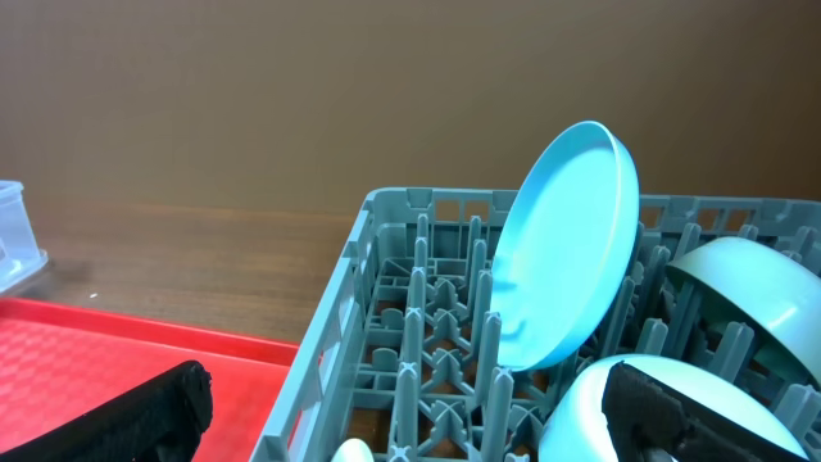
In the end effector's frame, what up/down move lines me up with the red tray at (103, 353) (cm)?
down by 18.3 centimeters

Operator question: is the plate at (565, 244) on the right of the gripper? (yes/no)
yes

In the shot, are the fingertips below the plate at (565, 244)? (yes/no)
yes

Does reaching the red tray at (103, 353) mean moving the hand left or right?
left

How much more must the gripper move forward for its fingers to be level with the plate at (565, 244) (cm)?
around 22.0 centimeters

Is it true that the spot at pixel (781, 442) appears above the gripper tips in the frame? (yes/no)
no

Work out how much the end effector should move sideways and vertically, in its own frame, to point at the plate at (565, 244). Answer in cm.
right by 12.3 centimeters, down by 7.4 centimeters

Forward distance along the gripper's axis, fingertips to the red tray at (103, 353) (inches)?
around 8.5 inches

